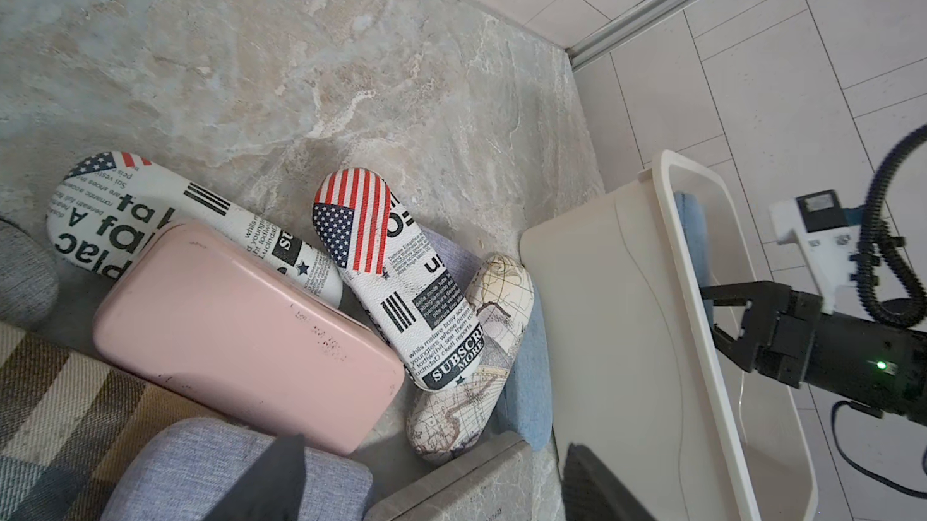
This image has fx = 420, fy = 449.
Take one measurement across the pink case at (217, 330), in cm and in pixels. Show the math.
Physical span ≈ 16.1 cm
Edges: (126, 272), (370, 428)
Span in pixels = √((370 − 126)² + (428 − 272)²) = 290 px
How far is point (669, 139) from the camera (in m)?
0.661
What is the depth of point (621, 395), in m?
0.355
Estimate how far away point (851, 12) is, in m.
0.513
